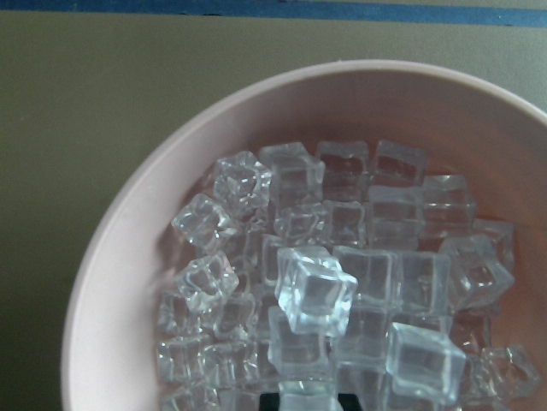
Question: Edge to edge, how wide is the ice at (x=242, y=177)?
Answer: 0.023 meters

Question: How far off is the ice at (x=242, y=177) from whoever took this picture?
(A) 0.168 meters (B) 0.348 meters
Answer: A

